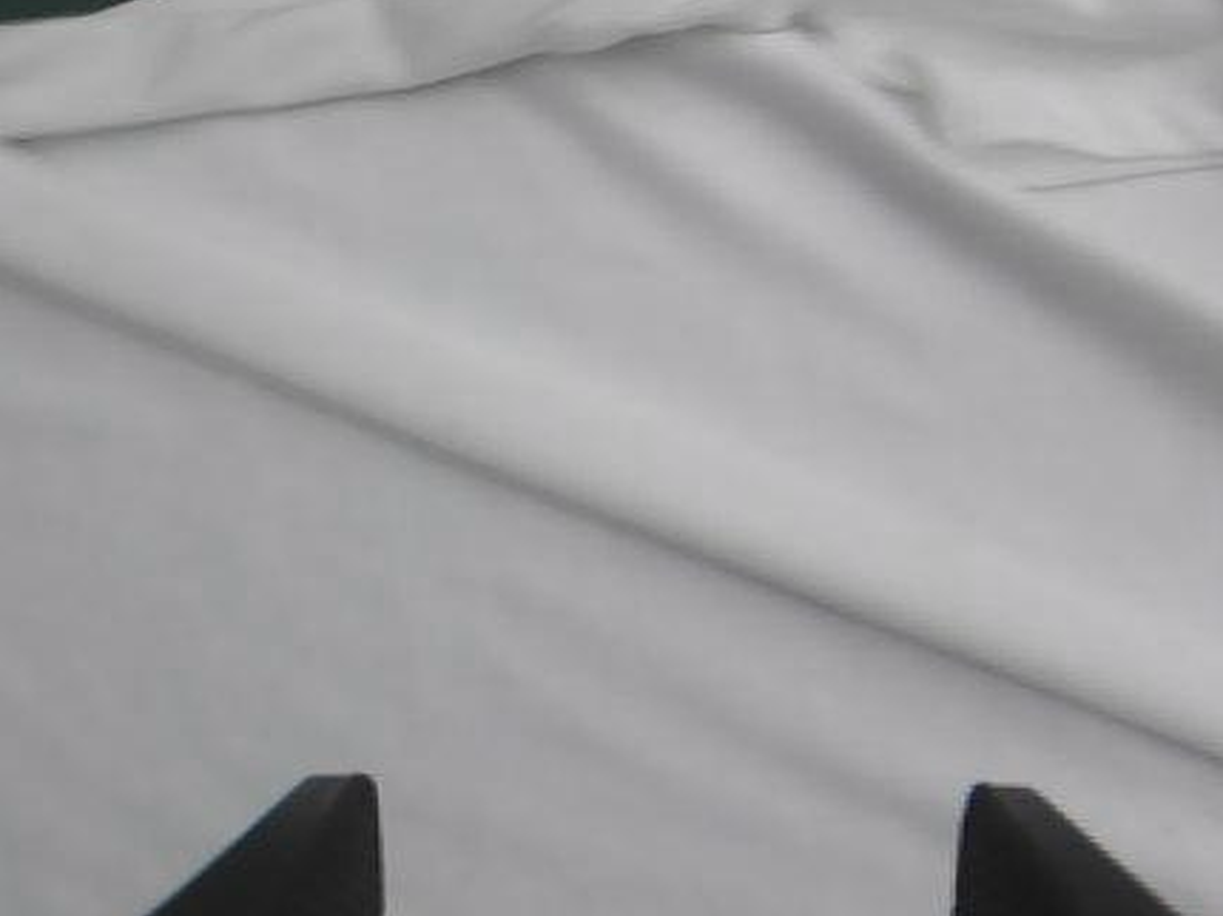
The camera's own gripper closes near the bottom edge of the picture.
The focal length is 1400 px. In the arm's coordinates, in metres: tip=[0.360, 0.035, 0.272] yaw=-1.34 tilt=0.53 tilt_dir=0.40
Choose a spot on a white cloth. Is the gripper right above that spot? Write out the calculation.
White cloth: at (661, 436)
Going straight down, the gripper lands at: (737, 792)
Offset right in the picture ≈ -0.018 m
Offset up in the picture ≈ 0.079 m
Picture right, in the arm's axes = (cos(yaw), sin(yaw)) = (cos(-1.34), sin(-1.34)) = (0.229, -0.973)
Picture up, in the arm's axes = (-sin(yaw), cos(yaw)) = (0.973, 0.229)
Move = offset right × picture right + offset up × picture up = -0.018 × (0.229, -0.973) + 0.079 × (0.973, 0.229) = (0.073, 0.036) m
New position = tip + move = (0.360, 0.035) + (0.073, 0.036) = (0.433, 0.071) m
Length of the move = √(0.073² + 0.036²) = 0.081 m
Lined up (within 0.02 m)? 0.081 ≥ 0.02, so no
